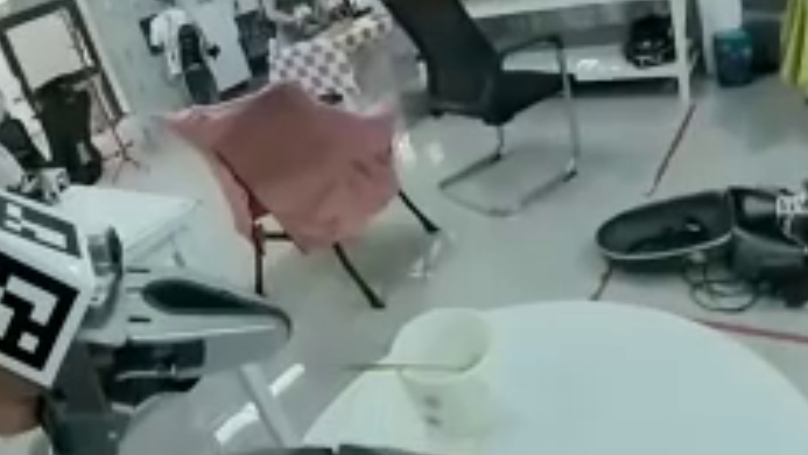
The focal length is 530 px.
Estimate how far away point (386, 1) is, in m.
2.045
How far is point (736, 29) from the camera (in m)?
2.372
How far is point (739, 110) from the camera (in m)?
2.150
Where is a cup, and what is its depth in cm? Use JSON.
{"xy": [445, 348], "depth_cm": 49.5}
